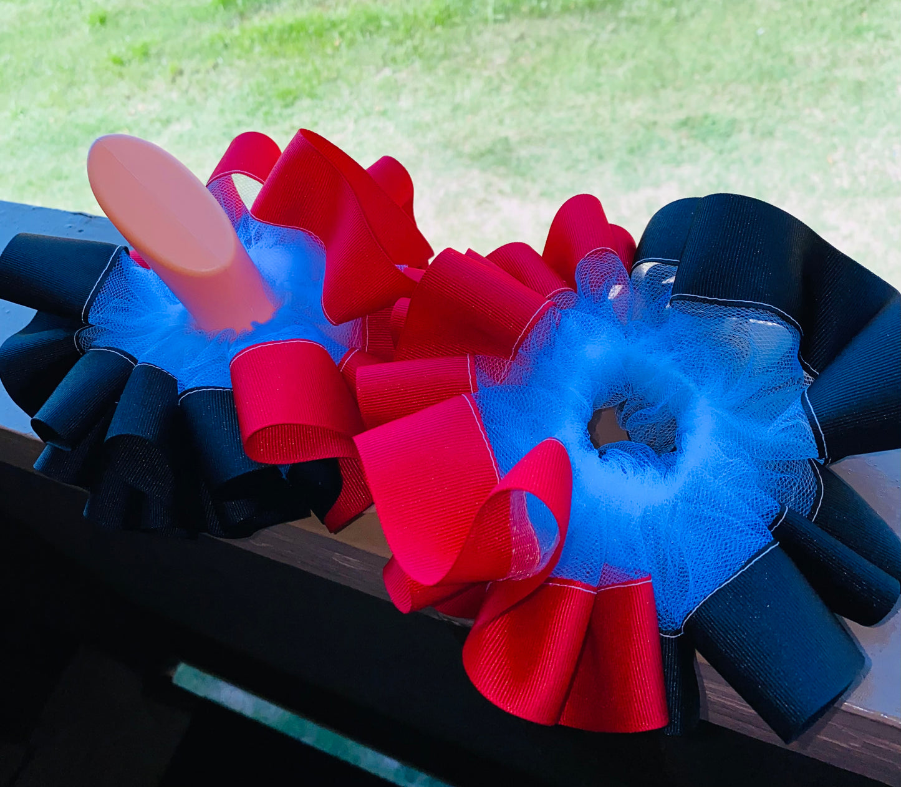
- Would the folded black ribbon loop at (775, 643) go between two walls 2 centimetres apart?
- Nope
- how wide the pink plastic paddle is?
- ~2.8 centimetres
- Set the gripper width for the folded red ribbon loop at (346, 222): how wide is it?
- ~3.5 centimetres
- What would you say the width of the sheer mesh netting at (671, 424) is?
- ~10.0 centimetres
